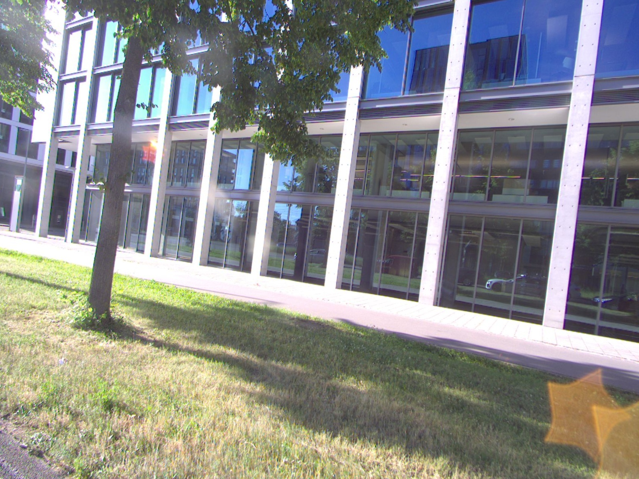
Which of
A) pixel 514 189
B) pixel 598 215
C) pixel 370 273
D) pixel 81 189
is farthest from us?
pixel 81 189

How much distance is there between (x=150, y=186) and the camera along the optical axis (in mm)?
24340

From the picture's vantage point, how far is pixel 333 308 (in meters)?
10.8

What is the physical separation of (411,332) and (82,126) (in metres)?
25.4

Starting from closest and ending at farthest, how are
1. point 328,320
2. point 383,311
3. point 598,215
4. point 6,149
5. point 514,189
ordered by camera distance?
point 328,320
point 383,311
point 598,215
point 514,189
point 6,149

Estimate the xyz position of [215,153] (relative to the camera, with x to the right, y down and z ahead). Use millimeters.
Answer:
(-5146, -4075, 19290)

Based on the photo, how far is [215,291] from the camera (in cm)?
1160

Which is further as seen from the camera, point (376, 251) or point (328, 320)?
point (376, 251)

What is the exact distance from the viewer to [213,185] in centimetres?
1939

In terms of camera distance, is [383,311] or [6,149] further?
[6,149]

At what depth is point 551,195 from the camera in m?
14.0

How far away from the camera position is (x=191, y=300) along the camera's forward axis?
9130 mm

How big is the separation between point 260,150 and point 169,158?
15911 mm

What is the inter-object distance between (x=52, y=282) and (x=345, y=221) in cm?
1004

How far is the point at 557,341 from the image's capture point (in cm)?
984

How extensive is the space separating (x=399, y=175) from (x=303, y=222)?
5919mm

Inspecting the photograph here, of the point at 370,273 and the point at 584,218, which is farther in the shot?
the point at 370,273

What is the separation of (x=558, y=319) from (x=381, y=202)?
763 centimetres

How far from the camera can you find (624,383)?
660 centimetres

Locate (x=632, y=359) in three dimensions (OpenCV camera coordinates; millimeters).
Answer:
(6758, 2515, 8705)

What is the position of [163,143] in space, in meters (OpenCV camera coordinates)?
(-8.42, -4.96, 21.06)

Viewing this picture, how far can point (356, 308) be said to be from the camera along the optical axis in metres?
11.3

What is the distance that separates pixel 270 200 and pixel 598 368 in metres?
13.0
